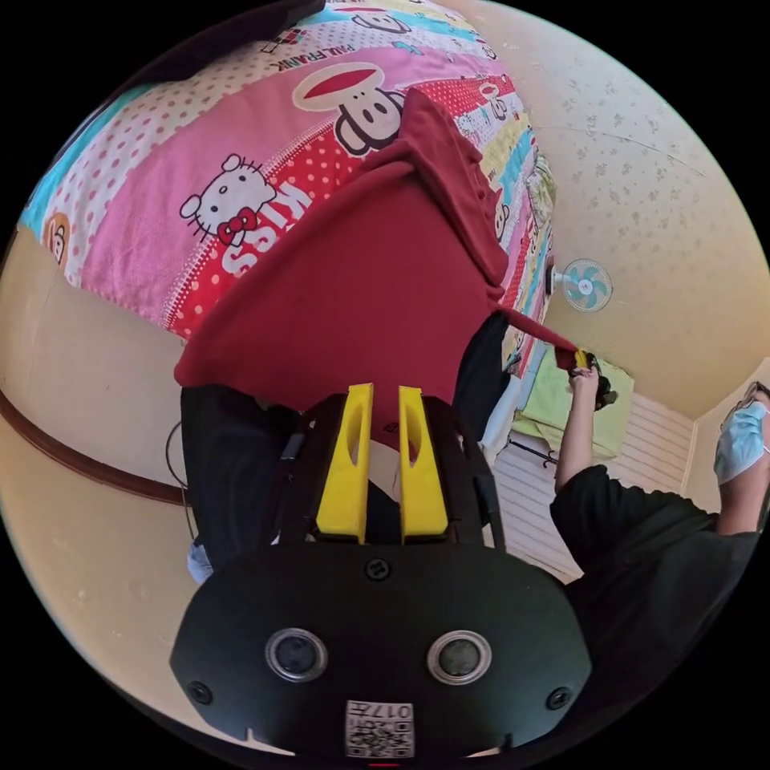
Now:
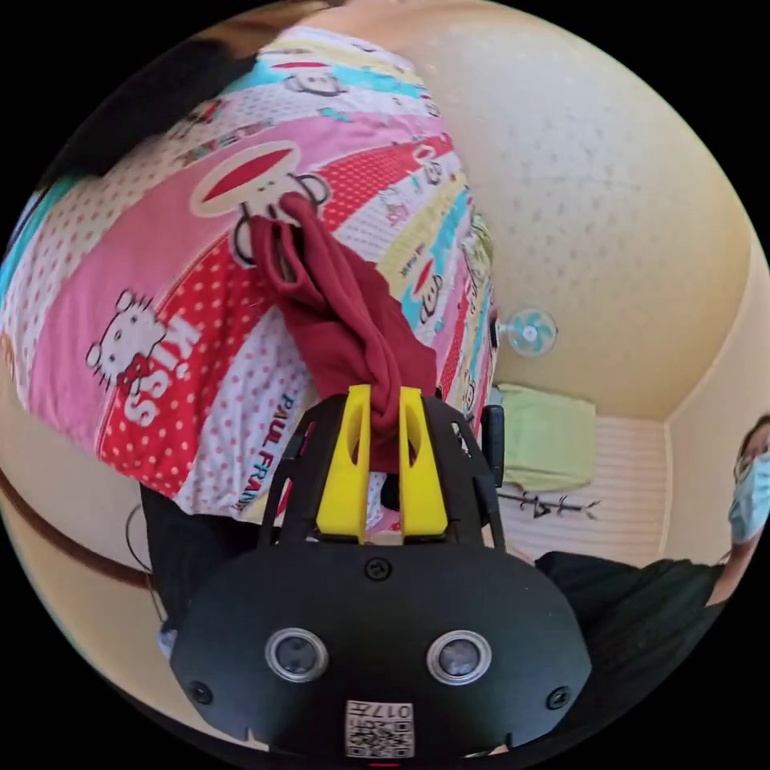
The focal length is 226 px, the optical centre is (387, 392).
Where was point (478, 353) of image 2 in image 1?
[533, 295]
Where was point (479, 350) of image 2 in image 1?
[534, 292]
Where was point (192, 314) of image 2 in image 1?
[303, 184]
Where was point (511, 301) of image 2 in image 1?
[570, 249]
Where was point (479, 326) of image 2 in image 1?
[536, 268]
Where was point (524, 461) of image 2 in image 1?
[556, 419]
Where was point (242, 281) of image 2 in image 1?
[348, 166]
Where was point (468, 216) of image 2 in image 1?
[532, 155]
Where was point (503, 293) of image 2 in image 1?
[562, 239]
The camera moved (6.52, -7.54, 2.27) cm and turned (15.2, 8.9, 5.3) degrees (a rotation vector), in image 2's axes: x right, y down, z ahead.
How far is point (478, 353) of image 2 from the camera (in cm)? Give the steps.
Match in image 1: (533, 295)
Lens distortion: too large to triangulate
Depth ≈ 121.4 cm
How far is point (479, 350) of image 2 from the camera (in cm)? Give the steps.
Match in image 1: (534, 292)
Lens distortion: too large to triangulate
Depth ≈ 122.6 cm
